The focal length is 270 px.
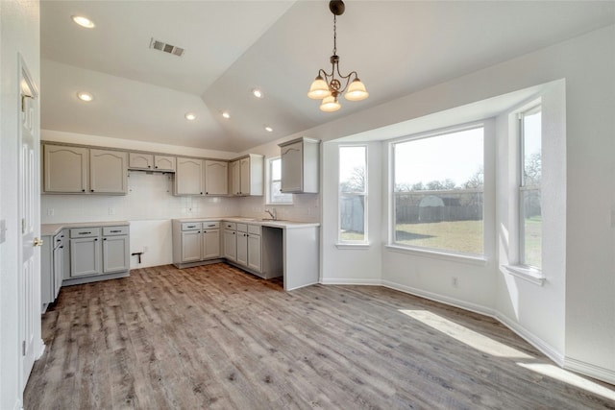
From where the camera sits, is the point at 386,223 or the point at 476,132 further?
the point at 386,223

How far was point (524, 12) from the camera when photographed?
1.99m

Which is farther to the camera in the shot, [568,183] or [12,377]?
[568,183]

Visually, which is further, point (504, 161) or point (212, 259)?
point (212, 259)

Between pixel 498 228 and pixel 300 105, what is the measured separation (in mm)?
2959

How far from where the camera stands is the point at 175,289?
4.01m

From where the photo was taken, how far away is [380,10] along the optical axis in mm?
2326

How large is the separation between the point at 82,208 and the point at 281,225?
3.60 meters

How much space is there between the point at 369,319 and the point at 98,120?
17.2 ft

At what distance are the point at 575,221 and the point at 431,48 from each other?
6.09ft

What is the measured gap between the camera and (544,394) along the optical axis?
1.81 metres

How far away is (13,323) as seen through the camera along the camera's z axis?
1.55 m

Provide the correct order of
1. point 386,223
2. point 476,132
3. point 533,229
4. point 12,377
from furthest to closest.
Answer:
point 386,223 → point 476,132 → point 533,229 → point 12,377

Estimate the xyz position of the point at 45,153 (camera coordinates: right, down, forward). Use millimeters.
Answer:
(-4042, -801, 4156)

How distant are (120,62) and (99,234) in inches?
103

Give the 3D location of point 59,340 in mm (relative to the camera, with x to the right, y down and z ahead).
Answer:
(-2305, 1257, 2498)

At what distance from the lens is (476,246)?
3223mm

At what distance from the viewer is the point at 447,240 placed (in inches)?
137

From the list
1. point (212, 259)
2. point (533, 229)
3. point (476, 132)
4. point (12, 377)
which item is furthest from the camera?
point (212, 259)

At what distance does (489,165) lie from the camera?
10.1ft

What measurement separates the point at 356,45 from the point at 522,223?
2.49m

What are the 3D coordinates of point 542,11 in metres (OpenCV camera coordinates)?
(1.69, -1.40, 1.94)

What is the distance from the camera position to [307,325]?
2.81 metres
